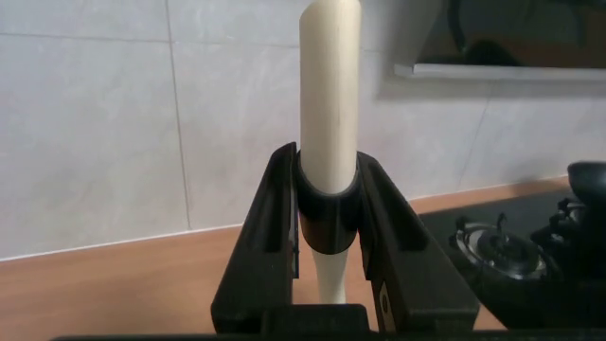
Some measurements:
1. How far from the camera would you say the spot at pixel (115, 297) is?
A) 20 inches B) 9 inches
A
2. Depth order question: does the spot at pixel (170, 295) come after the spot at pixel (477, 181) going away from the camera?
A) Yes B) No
B
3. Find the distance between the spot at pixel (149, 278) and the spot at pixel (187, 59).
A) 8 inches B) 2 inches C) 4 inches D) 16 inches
D
